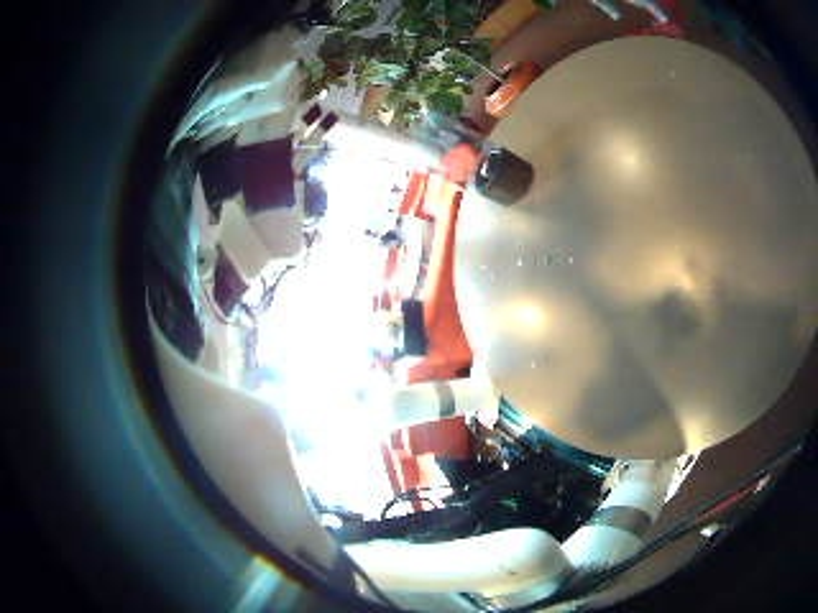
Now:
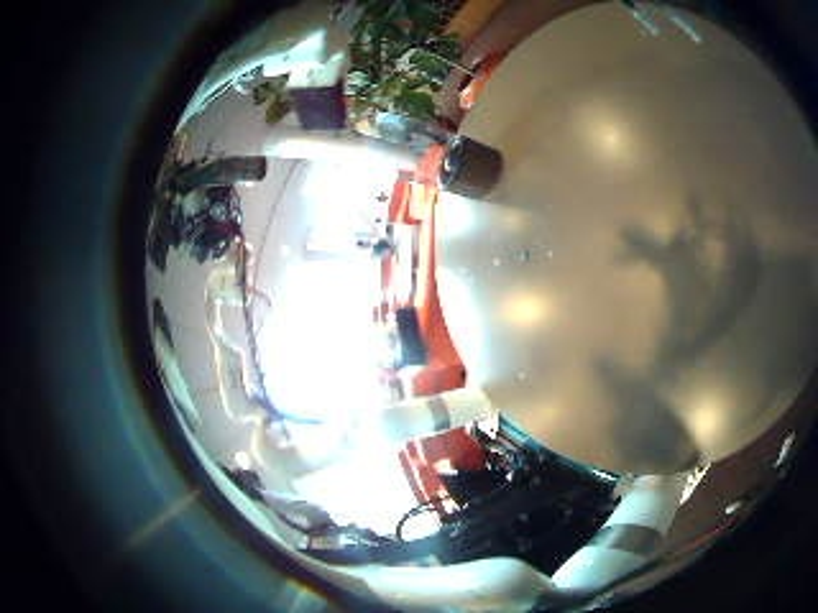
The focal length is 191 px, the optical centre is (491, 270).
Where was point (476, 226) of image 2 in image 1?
[501, 229]
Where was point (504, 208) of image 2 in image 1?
[530, 216]
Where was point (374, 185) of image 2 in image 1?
[391, 176]
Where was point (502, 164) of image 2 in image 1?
[533, 177]
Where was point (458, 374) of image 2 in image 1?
[455, 370]
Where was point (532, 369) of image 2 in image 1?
[544, 362]
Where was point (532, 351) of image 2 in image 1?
[546, 346]
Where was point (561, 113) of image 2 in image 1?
[592, 139]
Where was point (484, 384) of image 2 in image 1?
[496, 373]
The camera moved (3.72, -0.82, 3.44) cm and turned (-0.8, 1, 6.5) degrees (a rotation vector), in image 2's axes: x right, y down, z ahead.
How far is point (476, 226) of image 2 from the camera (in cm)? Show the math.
Match in image 1: (501, 229)
Lens distortion: small
With the camera's turn undone = (501, 229) rotated by (0.8, -1, -6.5) degrees = (493, 226)
Disparity in x = 493 - 476 = 17 px
Pixels from centre = 493 - 491 = 2 px
Depth = (focal length · move right - pixels from centre · move ahead) / disparity = (191 · 3.72 - 2 · 3.44) / 17 = (710.52 - 6.88) / 17 = 703.64 / 17 = 41.4 cm
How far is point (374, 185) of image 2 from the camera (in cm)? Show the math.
Match in image 1: (391, 176)
Lens distortion: too large to triangulate
Depth ≈ 419.6 cm
